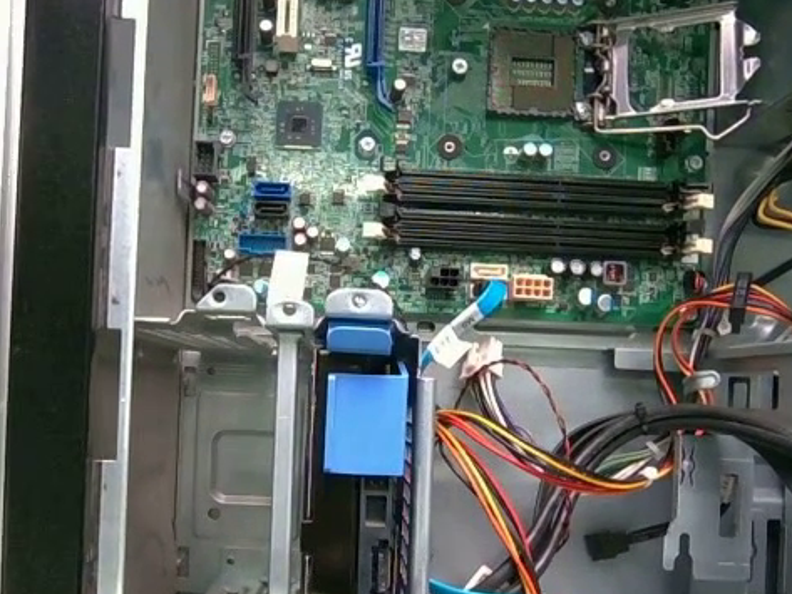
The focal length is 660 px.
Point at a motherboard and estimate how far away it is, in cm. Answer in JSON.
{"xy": [394, 131], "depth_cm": 31.4}
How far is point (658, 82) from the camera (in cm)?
31.7
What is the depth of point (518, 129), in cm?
31.5
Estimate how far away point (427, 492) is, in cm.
18.2
